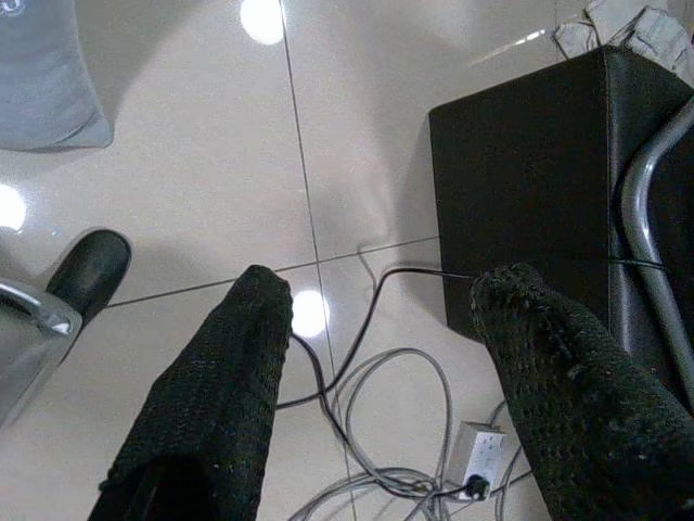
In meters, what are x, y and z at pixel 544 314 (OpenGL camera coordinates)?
(0.035, -0.010, -0.077)

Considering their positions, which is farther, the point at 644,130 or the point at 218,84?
the point at 218,84

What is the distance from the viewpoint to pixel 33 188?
53.2cm

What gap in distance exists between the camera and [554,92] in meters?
0.526

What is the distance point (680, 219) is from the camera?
489 mm

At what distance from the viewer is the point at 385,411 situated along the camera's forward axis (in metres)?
0.779

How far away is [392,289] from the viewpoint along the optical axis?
761 mm

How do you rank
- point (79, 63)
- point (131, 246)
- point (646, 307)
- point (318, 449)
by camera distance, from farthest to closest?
point (318, 449) → point (131, 246) → point (646, 307) → point (79, 63)

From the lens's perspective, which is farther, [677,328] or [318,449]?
[318,449]

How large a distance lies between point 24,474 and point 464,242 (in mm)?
698

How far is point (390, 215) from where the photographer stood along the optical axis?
0.745 meters

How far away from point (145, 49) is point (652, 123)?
61.1 cm

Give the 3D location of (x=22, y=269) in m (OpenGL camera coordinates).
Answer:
(-0.398, -0.016, -0.541)

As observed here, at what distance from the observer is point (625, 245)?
0.483 m

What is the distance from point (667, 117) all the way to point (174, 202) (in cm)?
61.2

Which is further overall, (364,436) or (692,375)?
(364,436)

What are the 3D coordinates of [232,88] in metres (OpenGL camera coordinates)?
(-0.159, 0.236, -0.617)

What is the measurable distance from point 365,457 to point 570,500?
772mm

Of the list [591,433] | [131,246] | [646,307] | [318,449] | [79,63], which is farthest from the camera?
[318,449]

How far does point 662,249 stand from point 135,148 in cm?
64.5

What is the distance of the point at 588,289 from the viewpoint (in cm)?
51.8

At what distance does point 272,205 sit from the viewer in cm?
66.0

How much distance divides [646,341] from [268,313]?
55.5 cm
